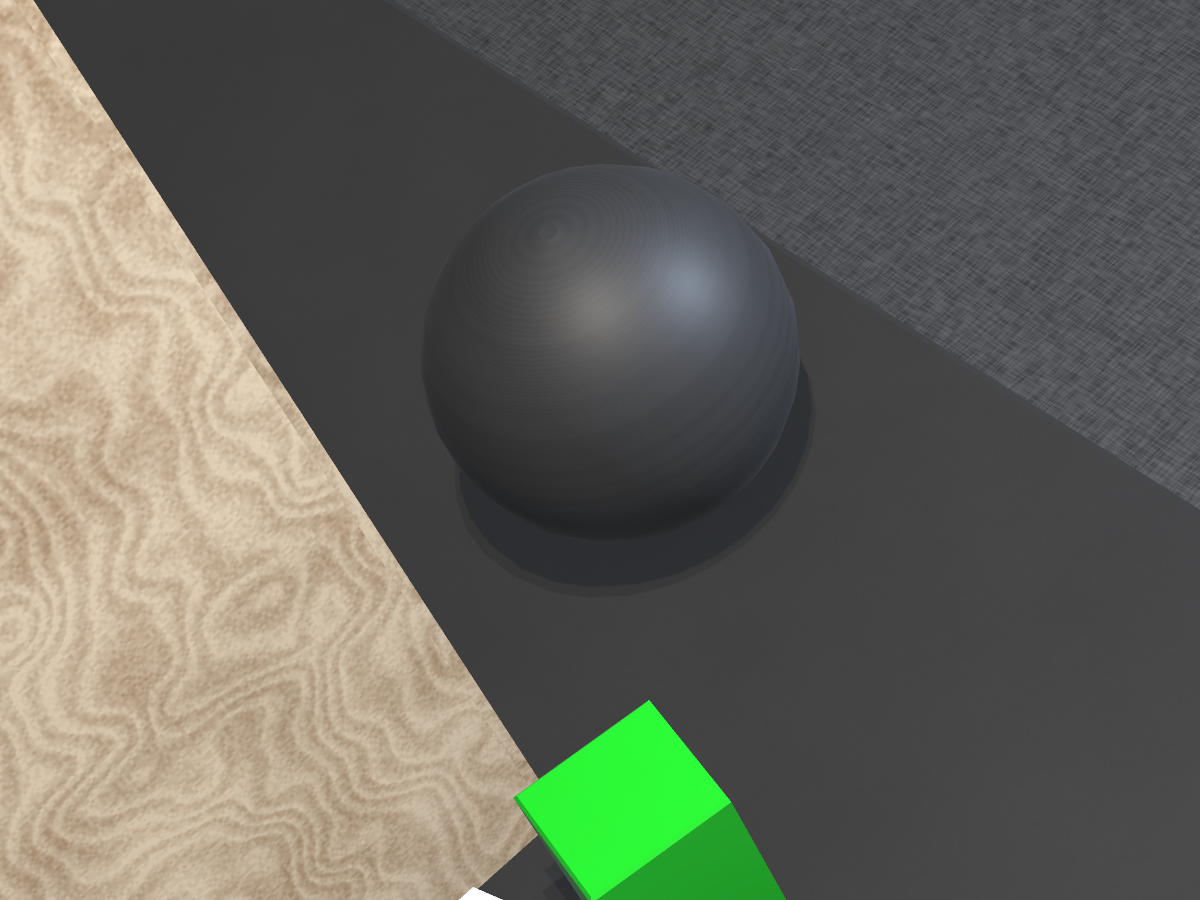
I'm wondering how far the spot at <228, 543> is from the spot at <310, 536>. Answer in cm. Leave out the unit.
1.6
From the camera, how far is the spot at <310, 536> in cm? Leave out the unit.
48.6
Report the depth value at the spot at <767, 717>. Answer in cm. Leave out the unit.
56.1
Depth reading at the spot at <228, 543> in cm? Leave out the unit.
47.5
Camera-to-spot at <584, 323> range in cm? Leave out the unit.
54.3
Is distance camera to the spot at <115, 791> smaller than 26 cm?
nope
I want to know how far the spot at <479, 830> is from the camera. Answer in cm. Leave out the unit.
55.0
